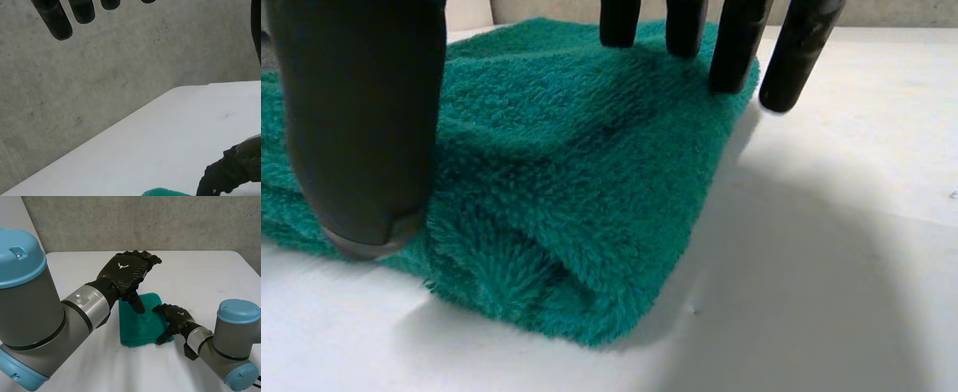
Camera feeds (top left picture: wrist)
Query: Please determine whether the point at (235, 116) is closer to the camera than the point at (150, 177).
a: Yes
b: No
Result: b
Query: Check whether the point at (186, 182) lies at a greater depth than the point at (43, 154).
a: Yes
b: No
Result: b
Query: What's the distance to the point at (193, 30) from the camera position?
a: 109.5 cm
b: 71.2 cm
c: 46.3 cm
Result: a
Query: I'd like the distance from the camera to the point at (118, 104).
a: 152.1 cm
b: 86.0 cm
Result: b
